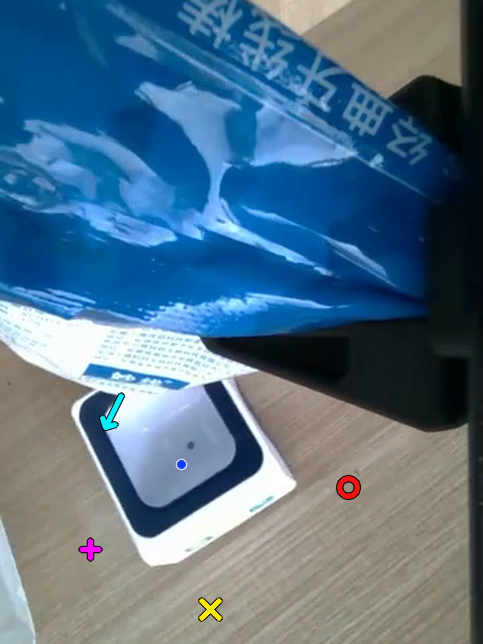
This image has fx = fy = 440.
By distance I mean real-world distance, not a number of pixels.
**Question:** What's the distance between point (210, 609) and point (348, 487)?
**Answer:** The real-world distance between point (210, 609) and point (348, 487) is approximately 11.2 cm.

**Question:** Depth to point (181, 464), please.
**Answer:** From the look of it, point (181, 464) is 23.7 cm from the camera.

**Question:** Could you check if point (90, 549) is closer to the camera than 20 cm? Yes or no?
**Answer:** no

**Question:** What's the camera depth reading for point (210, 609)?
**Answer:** Point (210, 609) appears at a camera distance of 25.9 cm.

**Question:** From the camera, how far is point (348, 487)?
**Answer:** The distance from the camera to point (348, 487) comes out to 27.2 cm.

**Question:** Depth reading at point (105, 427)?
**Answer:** The distance between the lens and point (105, 427) is 24.8 cm.

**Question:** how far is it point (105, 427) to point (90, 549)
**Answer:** As the crow flies, point (105, 427) to point (90, 549) is 10.1 cm.

